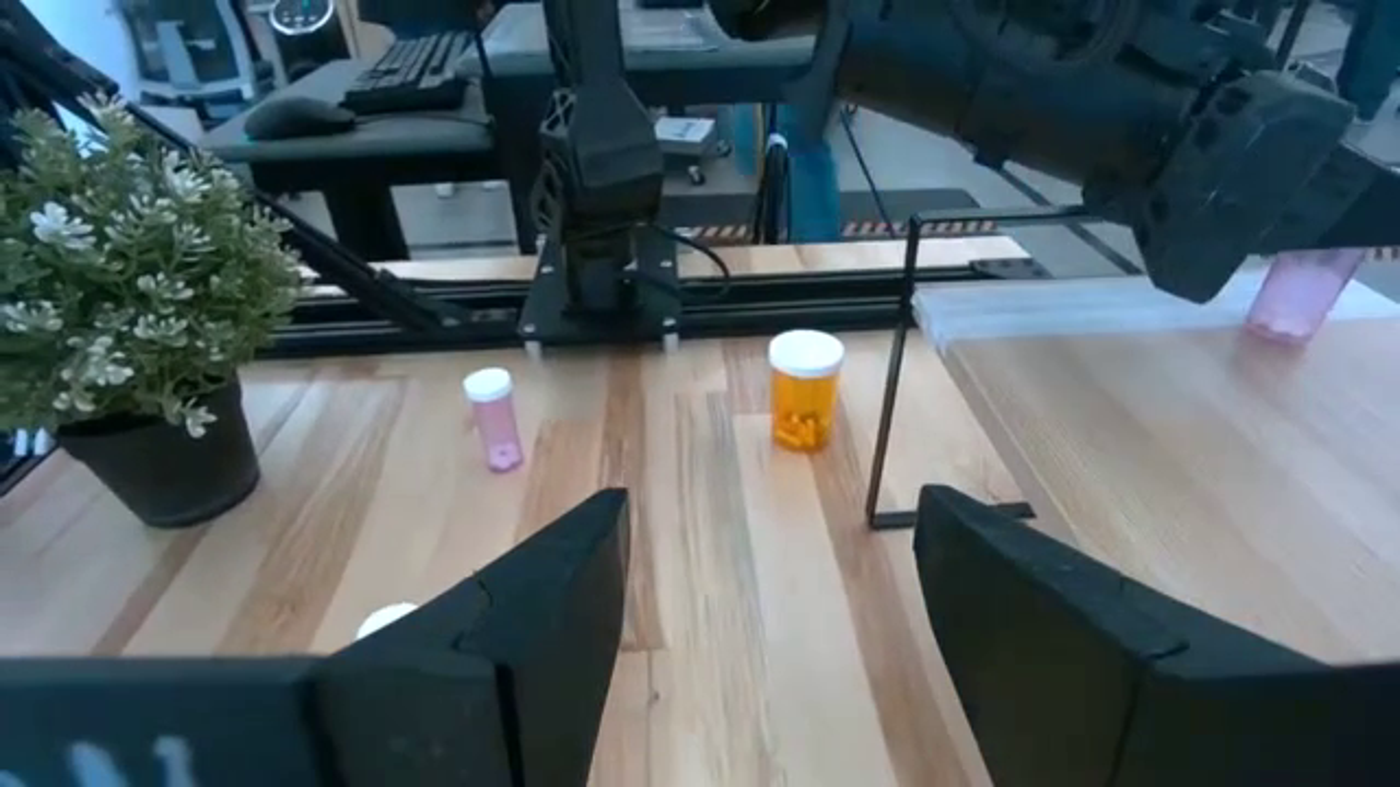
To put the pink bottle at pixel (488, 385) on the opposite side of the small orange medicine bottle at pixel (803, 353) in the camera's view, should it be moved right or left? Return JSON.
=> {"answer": "right"}
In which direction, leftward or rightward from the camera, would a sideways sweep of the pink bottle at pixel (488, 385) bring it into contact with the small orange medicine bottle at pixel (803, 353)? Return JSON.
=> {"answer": "rightward"}
